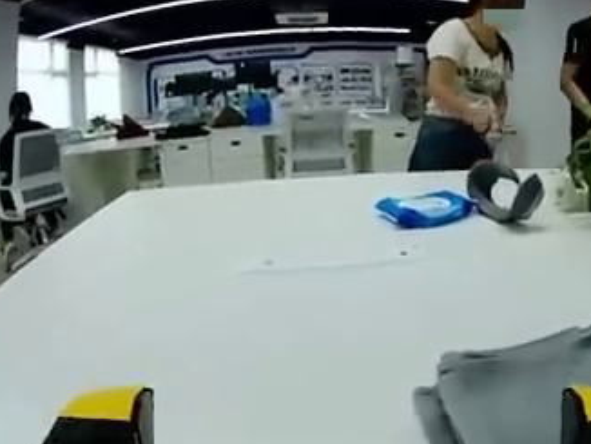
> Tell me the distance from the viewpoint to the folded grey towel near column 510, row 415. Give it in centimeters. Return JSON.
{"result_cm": 21.1}
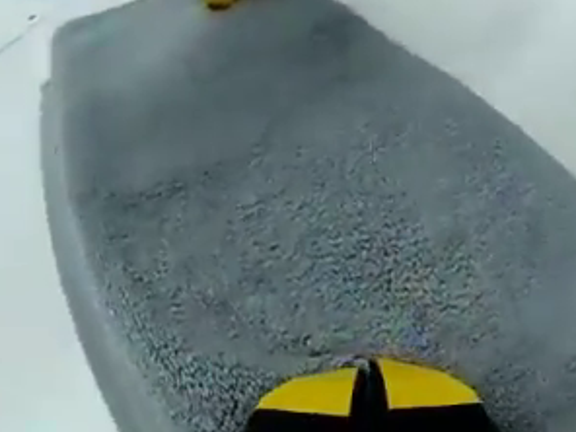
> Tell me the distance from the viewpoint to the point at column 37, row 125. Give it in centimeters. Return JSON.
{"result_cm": 23.7}
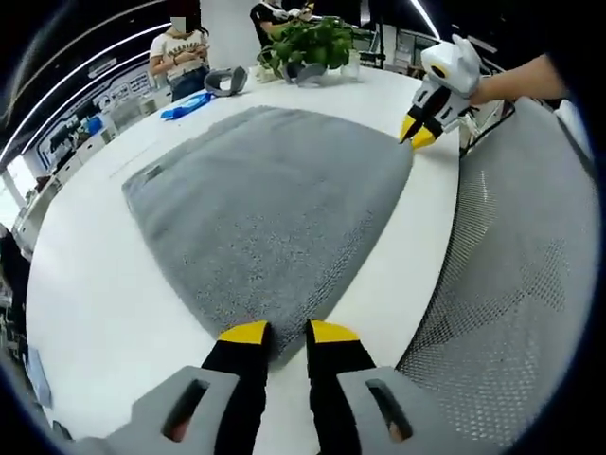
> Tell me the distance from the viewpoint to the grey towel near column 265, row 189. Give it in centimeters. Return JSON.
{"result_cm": 20.1}
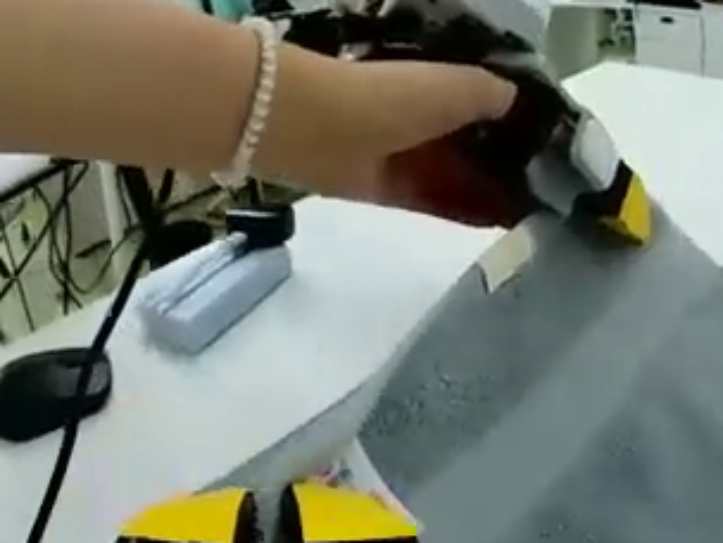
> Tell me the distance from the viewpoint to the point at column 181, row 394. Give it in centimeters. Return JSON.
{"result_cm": 28.6}
